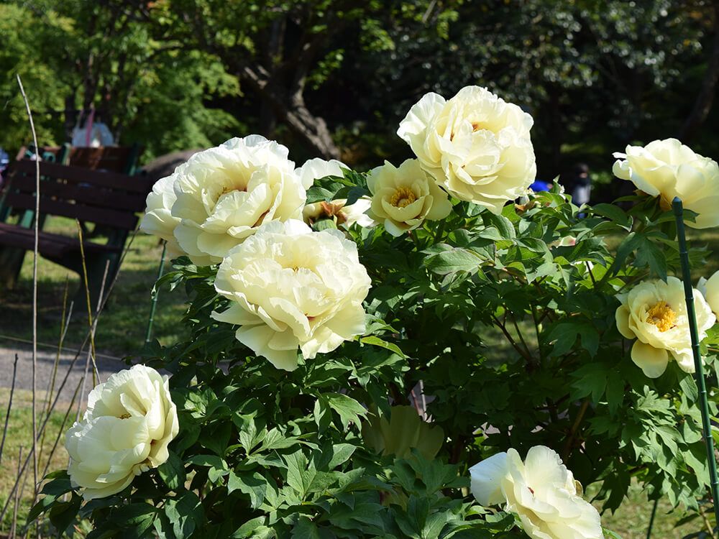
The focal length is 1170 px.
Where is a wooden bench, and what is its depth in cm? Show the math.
Pixel: (92, 157)
Edges: (17, 154), (138, 158)
Apparent size = sqrt((138 - 17)^2 + (158 - 154)^2) = 121 px
True size ≈ 50.2 cm
Distance = focal length * true size / apparent size = 1170 * 50.2 / 121 = 485.4 cm
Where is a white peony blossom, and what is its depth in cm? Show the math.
Pixel: (227, 197)
Edges: (151, 233), (293, 164)
Apparent size = sqrt((293 - 151)^2 + (233 - 164)^2) = 158 px
True size ≈ 21.3 cm
Distance = focal length * true size / apparent size = 1170 * 21.3 / 158 = 157.7 cm
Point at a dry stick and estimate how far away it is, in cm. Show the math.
Pixel: (35, 290)
Edges: (18, 75), (35, 494)
Apparent size = sqrt((35 - 18)^2 + (494 - 75)^2) = 419 px
True size ≈ 65.2 cm
Distance = focal length * true size / apparent size = 1170 * 65.2 / 419 = 182.1 cm
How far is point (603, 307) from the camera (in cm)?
162.1
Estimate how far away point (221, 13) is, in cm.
519.2
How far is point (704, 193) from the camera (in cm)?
160.9
